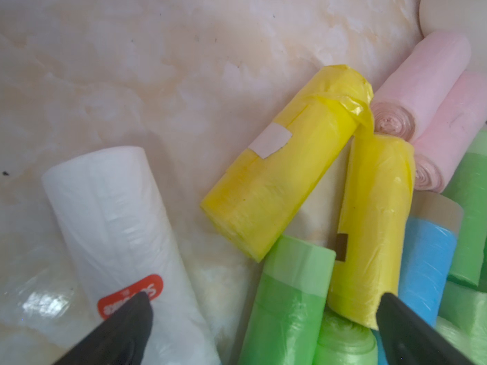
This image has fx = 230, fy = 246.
| claw alignment to the green roll located at x=279, y=347 | right by 0.3 inches, down by 1.9 inches |
| the white roll located at x=101, y=188 side relative to gripper (left/right) | left |
| vertical aim offset for the white roll located at x=101, y=188, gripper frame | up by 1.5 inches |
| the red label located at x=151, y=284 horizontal side vs hand | left |
| the green roll located at x=279, y=347 along-axis offset from fingertips | 0.4 inches |
| fingertip plane to the white roll located at x=101, y=188 | 0.9 inches |
